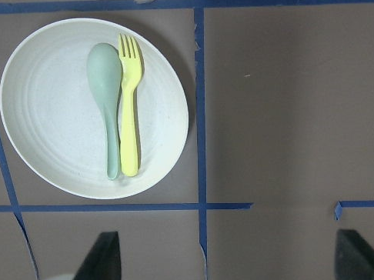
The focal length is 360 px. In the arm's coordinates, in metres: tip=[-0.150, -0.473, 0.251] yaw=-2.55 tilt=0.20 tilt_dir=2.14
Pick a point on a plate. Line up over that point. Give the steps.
Plate: at (49, 121)
Going straight down, the gripper lands at: (217, 93)
Offset right in the picture ≈ -0.188 m
Offset up in the picture ≈ -0.028 m
Picture right, in the arm's axes = (cos(yaw), sin(yaw)) = (cos(-2.55), sin(-2.55)) = (-0.830, -0.558)
Picture up, in the arm's axes = (-sin(yaw), cos(yaw)) = (0.558, -0.830)
Move = offset right * picture right + offset up * picture up = -0.188 * (-0.830, -0.558) + (-0.028) * (0.558, -0.830) = (0.140, 0.128) m
New position = tip + move = (-0.150, -0.473) + (0.140, 0.128) = (-0.010, -0.345) m
Distance to move = sqrt(0.140^2 + 0.128^2) = 0.190 m
Lined up before moving (within 0.02 m)? 0.190 >= 0.02, so no
